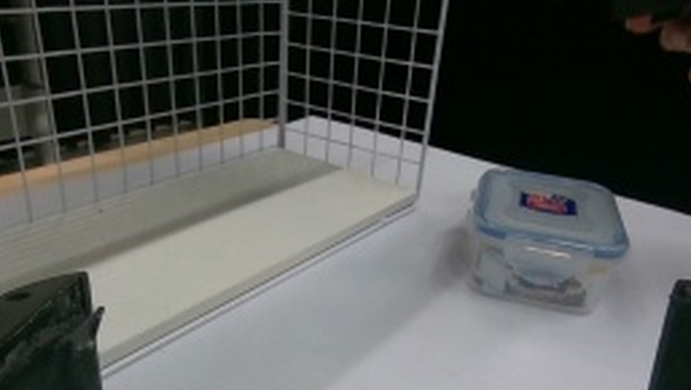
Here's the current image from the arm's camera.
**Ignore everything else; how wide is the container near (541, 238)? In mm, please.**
88

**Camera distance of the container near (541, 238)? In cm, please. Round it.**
35

